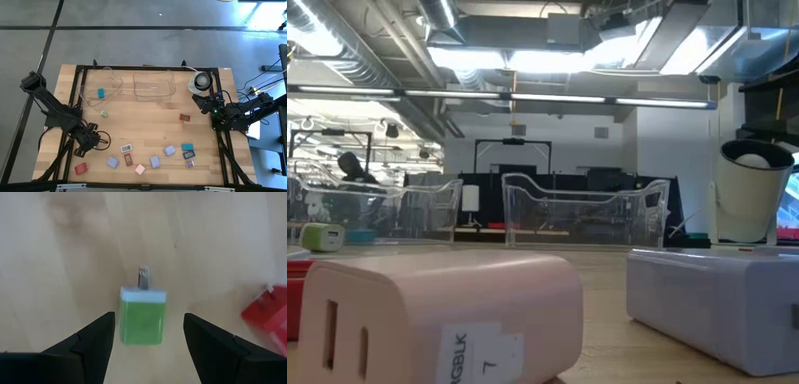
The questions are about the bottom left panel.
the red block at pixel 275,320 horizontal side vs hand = right
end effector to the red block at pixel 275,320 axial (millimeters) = 29
